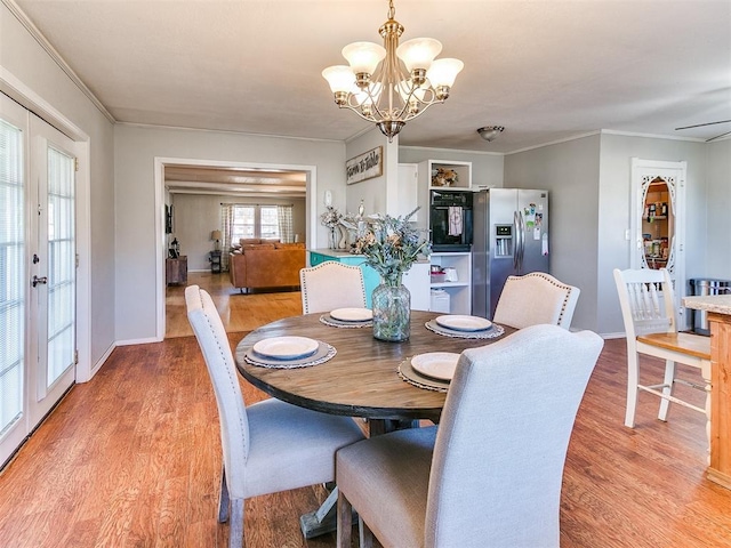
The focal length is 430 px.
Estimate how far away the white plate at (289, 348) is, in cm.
161.5
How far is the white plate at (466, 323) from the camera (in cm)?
199.5
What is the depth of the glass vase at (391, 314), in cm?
177.9
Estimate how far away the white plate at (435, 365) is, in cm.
141.9
